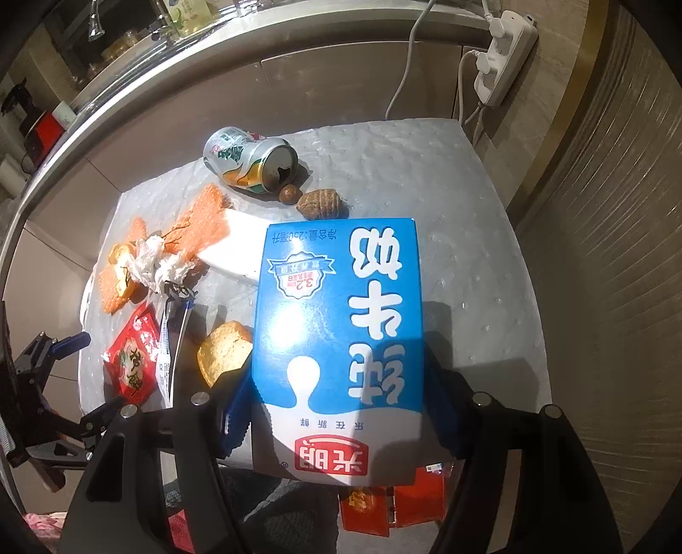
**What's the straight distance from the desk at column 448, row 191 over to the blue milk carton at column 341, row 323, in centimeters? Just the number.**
22.2

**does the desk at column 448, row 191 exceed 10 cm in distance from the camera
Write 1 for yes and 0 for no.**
1

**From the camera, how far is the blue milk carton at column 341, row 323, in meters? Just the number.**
0.091

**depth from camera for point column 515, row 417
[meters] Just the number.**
0.064

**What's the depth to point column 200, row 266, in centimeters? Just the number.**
25.3

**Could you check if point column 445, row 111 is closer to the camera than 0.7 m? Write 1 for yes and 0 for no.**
1

